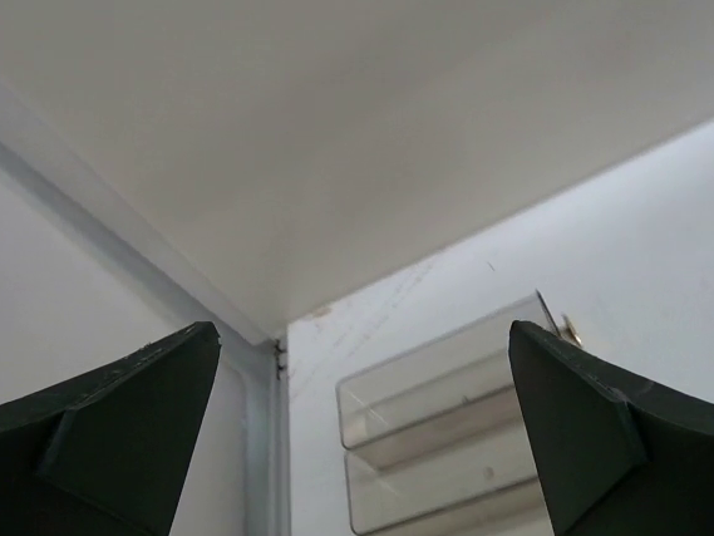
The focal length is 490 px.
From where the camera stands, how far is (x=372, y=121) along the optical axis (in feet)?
1.716

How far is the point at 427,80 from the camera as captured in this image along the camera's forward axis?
49.9 centimetres

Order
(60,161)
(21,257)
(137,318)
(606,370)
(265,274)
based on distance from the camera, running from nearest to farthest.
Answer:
(606,370) < (21,257) < (60,161) < (137,318) < (265,274)

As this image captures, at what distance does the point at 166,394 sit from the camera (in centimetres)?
11.8

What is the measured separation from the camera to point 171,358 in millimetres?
122

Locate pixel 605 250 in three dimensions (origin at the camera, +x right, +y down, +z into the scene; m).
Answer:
(0.270, -0.019, 0.520)

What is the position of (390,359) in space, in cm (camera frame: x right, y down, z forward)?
(4.0, 10.6, 56.6)

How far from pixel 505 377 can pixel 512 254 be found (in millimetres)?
163

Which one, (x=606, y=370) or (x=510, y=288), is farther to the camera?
(x=510, y=288)

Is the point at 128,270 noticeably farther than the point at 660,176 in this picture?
Yes

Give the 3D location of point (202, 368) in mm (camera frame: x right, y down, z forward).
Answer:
(-44, 29, 142)

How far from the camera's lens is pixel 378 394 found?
551 mm

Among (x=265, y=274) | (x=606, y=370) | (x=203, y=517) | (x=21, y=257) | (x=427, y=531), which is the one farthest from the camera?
(x=265, y=274)

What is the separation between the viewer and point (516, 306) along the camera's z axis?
1.714ft

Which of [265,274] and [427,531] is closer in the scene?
[427,531]

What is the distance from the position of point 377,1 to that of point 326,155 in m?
0.161

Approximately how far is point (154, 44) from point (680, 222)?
0.544 metres

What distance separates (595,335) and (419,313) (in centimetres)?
20.5

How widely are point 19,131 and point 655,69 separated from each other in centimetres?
65.9

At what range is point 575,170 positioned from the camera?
1.921 ft

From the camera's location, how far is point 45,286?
49.8 cm

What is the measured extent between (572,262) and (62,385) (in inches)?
20.64

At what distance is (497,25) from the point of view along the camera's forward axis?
468mm
